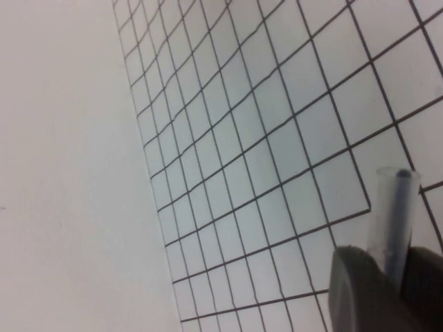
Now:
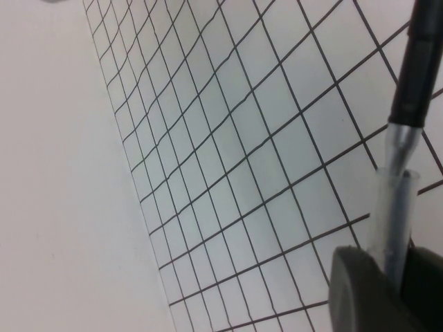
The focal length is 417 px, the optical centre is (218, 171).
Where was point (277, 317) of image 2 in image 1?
[285, 301]
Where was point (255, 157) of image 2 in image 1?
[275, 136]
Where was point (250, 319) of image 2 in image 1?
[256, 302]
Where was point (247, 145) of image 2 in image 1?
[268, 124]
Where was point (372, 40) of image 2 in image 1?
[414, 17]
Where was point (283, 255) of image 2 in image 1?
[297, 239]
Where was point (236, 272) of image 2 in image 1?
[245, 253]
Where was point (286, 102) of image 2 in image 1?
[313, 80]
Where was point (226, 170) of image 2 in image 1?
[243, 149]
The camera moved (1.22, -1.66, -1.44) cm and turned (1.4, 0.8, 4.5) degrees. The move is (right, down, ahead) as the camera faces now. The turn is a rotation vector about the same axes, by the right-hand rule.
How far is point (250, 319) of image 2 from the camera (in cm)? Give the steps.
In image 1: (256, 302)
Lens distortion: small
With the camera's turn undone = (256, 302) rotated by (-1.4, -0.8, -4.5) degrees = (261, 310)
Disparity in x = 261 - 250 = 11 px
Pixels from centre = 261 - 218 = 43 px
Depth = (focal length * move right - pixels from centre * move ahead) / disparity = (417 * 1.22 - 43 * (-1.44)) / 11 = (508.74 - (-61.92)) / 11 = 570.66 / 11 = 51.9 cm
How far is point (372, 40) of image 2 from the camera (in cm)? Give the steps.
In image 1: (414, 17)
Lens distortion: small
With the camera's turn undone = (414, 17) rotated by (-1.4, -0.8, -4.5) degrees = (393, 15)
Disparity in y = 15 - 40 = -25 px
Pixels from centre = 15 - 171 = -156 px
Depth = (focal length * move down - pixels from centre * move ahead) / disparity = (417 * (-1.66) - (-156) * (-1.44)) / (-25) = (-692.22 - 224.64) / (-25) = -916.86 / (-25) = 36.7 cm
